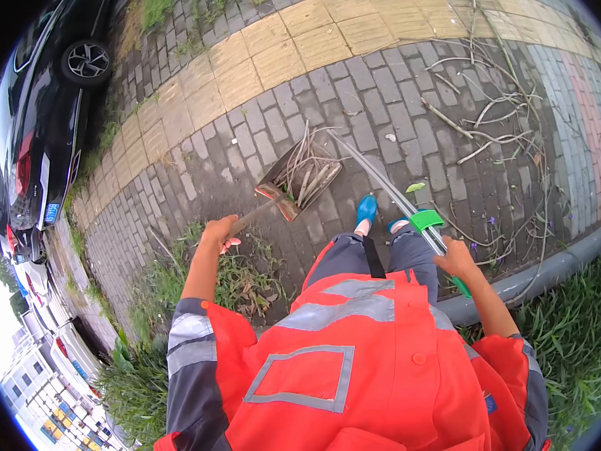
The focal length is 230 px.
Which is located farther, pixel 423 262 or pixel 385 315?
pixel 423 262

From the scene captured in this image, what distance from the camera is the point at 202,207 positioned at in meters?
1.421

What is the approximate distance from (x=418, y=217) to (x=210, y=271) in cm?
50.0

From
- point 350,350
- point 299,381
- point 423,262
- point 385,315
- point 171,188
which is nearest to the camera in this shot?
point 299,381

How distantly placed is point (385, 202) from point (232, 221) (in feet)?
2.802

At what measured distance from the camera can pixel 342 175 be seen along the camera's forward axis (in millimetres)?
1137

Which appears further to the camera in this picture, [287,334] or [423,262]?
[423,262]

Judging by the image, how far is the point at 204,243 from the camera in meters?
0.416

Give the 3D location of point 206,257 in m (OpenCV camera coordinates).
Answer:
(-0.176, 0.058, 0.402)

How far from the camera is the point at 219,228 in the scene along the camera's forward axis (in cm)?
45.8

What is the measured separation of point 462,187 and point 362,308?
1.094 metres

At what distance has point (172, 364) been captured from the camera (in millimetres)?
239

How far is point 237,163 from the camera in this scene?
1263mm

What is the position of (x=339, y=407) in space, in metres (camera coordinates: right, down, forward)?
(0.032, 0.162, 0.156)

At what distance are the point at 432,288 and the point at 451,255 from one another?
16.5cm

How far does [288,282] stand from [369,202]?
687mm

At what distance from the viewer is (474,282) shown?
0.342 metres

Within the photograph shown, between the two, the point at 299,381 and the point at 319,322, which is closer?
the point at 299,381

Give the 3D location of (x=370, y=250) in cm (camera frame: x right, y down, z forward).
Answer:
(17.0, 6.1, 54.1)

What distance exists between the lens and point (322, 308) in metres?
0.326

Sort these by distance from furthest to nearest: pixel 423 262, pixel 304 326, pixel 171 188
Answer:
pixel 171 188 > pixel 423 262 > pixel 304 326

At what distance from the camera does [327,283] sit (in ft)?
1.309

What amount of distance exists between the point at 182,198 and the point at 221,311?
1.323 m
